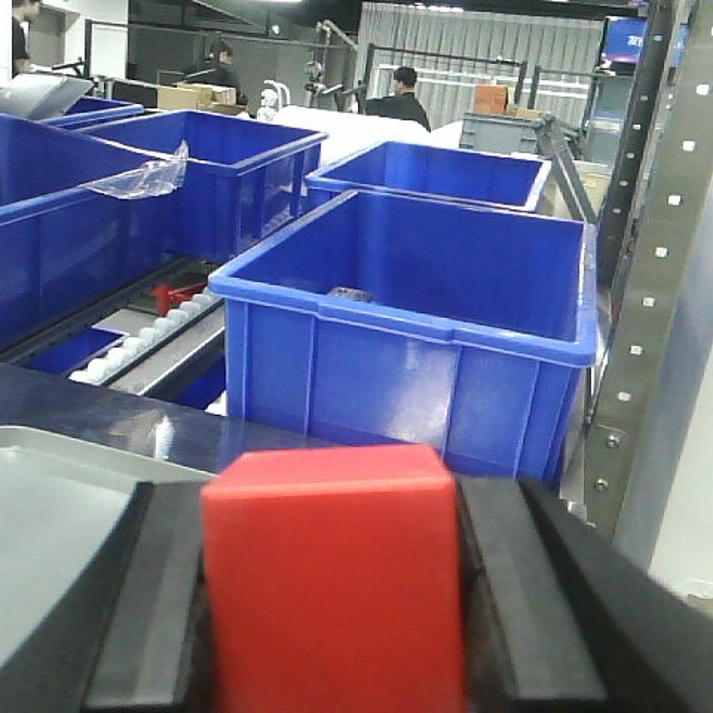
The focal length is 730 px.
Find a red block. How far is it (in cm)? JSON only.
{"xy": [331, 550], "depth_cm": 8.7}
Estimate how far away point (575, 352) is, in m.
0.631
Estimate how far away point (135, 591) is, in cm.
8.5
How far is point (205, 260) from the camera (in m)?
1.257
